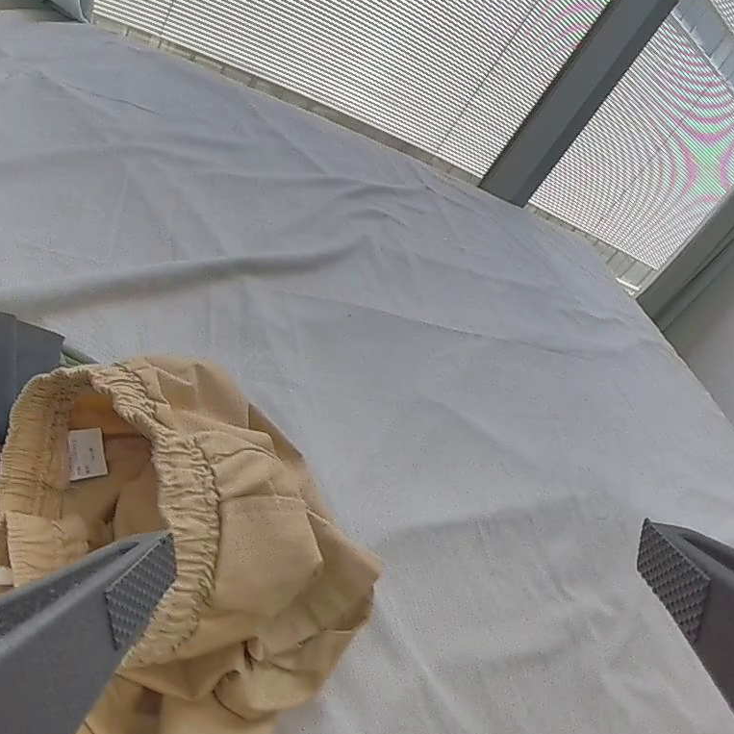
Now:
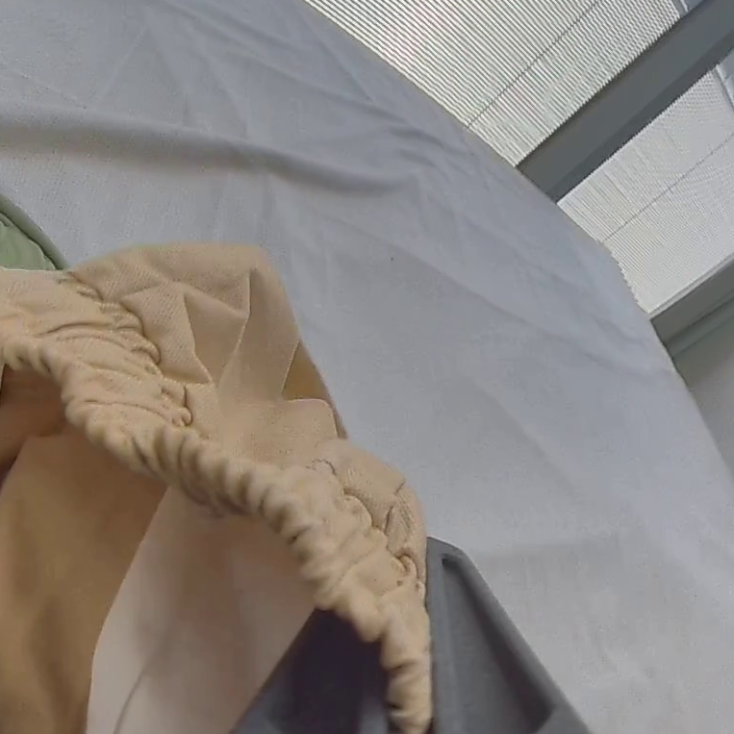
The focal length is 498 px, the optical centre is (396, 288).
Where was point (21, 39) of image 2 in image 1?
[43, 222]
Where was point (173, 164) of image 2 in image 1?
[172, 290]
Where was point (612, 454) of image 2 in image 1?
[573, 432]
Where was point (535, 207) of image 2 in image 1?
[495, 219]
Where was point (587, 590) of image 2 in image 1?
[542, 543]
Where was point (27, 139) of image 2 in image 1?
[72, 302]
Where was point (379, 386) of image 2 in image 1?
[346, 416]
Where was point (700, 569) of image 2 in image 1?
[678, 517]
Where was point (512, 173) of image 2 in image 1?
[471, 191]
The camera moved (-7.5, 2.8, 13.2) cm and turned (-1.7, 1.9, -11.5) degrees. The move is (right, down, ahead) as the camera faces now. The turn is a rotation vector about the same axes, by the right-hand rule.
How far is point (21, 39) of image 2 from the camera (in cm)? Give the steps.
Match in image 1: (43, 222)
Lens distortion: too large to triangulate
Estimated depth ~ 27.2 cm
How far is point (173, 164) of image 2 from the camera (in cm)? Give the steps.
Match in image 1: (172, 290)
Lens distortion: too large to triangulate
Estimated depth ~ 31.8 cm
